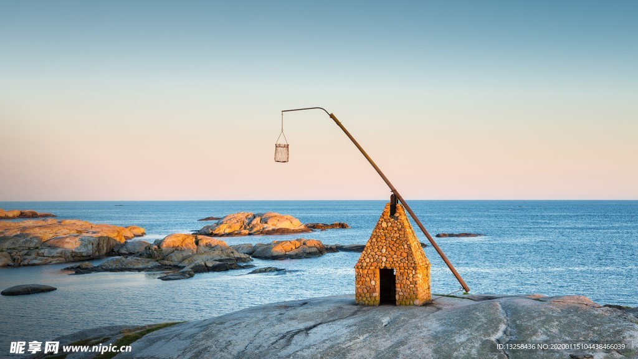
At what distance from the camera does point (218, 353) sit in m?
24.5

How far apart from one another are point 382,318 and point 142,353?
500 inches

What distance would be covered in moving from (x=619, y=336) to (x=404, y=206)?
12.2 m

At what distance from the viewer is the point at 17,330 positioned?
4262 cm

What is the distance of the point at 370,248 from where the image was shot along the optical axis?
28625mm

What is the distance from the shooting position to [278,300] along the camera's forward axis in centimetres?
5775

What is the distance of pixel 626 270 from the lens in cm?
7681

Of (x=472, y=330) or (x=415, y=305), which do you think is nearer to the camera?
(x=472, y=330)

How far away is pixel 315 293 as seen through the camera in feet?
199

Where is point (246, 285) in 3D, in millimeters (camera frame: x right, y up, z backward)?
(-9291, -13517, -66000)

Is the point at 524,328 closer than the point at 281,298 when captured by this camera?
Yes

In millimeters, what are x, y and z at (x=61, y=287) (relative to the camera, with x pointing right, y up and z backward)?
(-31836, -13281, -63719)

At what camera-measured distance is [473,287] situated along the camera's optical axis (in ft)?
214

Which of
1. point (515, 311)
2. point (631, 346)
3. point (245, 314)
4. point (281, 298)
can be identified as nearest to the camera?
point (631, 346)

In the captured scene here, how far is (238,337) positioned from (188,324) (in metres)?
8.24

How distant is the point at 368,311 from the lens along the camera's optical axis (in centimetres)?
2694

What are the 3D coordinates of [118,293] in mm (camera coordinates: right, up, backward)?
(-23697, -13410, -60812)

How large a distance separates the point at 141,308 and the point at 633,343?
45.3 metres

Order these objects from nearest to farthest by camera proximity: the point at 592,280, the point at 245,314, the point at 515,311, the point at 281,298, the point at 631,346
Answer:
1. the point at 631,346
2. the point at 515,311
3. the point at 245,314
4. the point at 281,298
5. the point at 592,280

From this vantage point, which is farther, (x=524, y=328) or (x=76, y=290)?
(x=76, y=290)

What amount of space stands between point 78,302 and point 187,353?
1416 inches

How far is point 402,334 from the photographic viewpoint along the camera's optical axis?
77.4ft

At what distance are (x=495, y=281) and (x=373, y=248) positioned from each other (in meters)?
46.4
